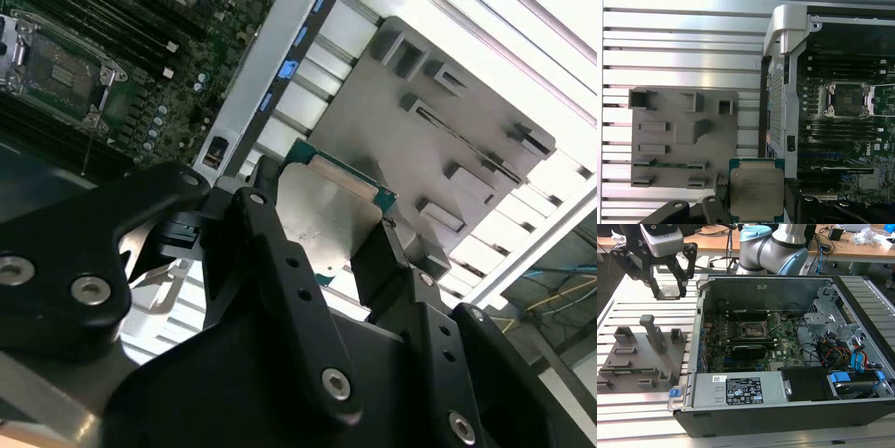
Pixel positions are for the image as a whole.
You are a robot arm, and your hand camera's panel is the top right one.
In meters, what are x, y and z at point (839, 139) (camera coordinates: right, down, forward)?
(0.194, 0.052, 0.380)

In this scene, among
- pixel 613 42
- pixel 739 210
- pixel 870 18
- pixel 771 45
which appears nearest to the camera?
pixel 739 210

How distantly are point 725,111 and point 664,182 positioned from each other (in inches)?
7.72

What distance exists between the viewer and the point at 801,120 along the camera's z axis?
0.378 metres

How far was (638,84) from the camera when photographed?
383mm

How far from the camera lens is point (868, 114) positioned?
1.227 feet

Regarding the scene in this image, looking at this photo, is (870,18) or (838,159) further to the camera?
(838,159)

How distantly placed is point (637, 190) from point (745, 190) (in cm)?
35.5

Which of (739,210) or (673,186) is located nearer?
(739,210)

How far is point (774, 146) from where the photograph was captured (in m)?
0.282

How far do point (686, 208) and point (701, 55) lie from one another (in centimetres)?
34.2

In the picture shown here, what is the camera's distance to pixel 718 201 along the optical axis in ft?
0.340

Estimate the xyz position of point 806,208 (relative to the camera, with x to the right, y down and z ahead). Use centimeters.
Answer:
(3.2, 5.0, 9.7)

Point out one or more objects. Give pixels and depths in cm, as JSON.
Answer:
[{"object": "slatted desk", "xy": [667, 47], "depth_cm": 38.4}, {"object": "grey fixture tray", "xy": [685, 135], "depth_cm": 24.5}, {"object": "cpu", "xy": [757, 186], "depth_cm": 13.9}]

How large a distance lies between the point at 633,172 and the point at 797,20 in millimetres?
409

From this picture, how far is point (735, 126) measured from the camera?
0.386 m

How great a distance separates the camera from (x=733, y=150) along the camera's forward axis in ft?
1.272

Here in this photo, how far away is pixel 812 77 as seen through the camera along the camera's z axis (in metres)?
0.376
